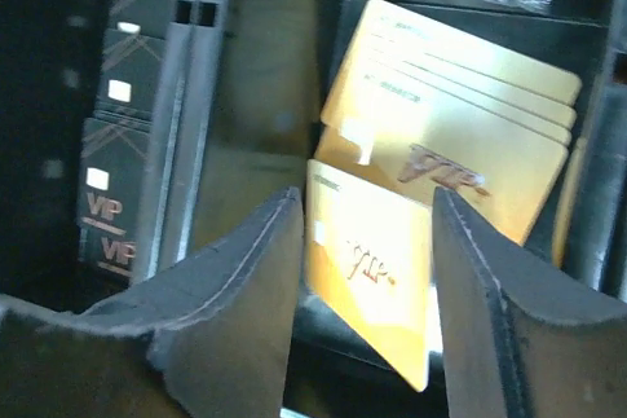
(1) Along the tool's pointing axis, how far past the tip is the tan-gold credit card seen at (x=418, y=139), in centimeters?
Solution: 5.4 centimeters
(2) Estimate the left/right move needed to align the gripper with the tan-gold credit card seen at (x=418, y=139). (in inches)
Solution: 1.0 inches to the right
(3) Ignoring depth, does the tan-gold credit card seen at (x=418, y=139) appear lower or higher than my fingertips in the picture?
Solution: higher
